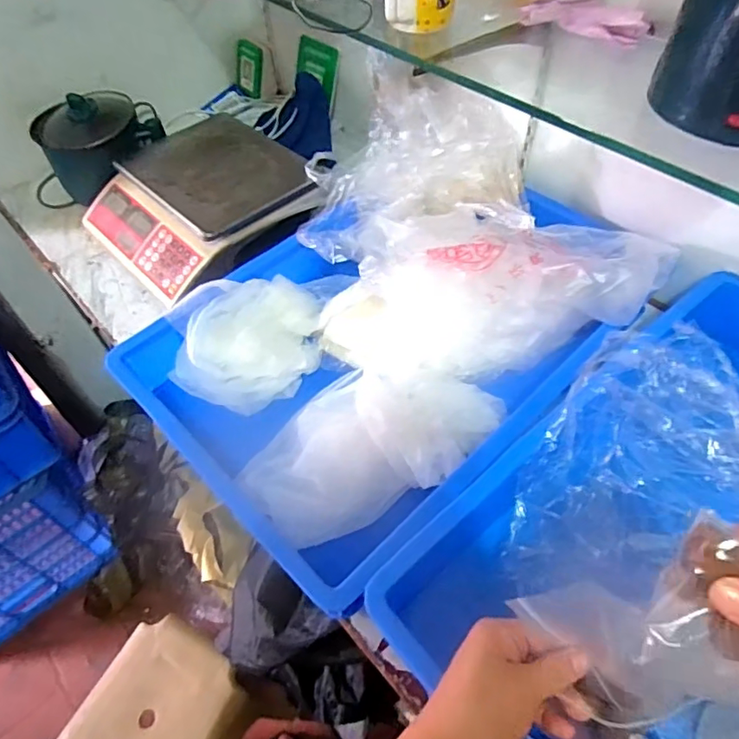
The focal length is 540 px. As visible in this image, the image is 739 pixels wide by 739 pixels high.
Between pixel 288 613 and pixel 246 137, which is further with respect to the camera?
pixel 246 137

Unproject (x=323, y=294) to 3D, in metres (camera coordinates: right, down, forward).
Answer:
(-0.067, -0.108, 0.784)

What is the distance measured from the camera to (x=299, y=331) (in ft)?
2.41

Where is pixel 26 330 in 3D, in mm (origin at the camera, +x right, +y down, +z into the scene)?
(-732, -82, 1162)

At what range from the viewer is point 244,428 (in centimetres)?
64.3

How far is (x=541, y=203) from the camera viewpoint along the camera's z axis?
0.76 meters

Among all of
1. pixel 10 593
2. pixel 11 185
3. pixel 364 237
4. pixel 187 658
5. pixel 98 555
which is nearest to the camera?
pixel 364 237

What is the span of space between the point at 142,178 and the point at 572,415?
2.366ft

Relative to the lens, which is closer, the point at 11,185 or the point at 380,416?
the point at 380,416

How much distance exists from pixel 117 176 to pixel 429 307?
22.84 inches

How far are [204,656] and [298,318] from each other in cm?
56.6

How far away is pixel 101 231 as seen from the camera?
88.4 centimetres

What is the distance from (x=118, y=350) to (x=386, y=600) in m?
0.41

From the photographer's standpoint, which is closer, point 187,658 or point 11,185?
point 187,658

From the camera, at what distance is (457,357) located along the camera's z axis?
0.69 m

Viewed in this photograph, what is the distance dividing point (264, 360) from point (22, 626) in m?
0.97

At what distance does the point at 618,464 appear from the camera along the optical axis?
0.52 m

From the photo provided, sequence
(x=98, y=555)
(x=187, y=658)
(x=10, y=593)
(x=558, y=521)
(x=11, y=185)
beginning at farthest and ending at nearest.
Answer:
(x=98, y=555) > (x=10, y=593) > (x=11, y=185) > (x=187, y=658) > (x=558, y=521)

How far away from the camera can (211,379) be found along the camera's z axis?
668 millimetres

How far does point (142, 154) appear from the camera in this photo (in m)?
0.89

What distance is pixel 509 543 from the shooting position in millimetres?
539

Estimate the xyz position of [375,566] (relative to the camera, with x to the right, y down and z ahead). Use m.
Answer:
(0.005, 0.176, 0.489)

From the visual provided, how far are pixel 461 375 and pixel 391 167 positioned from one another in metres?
0.31
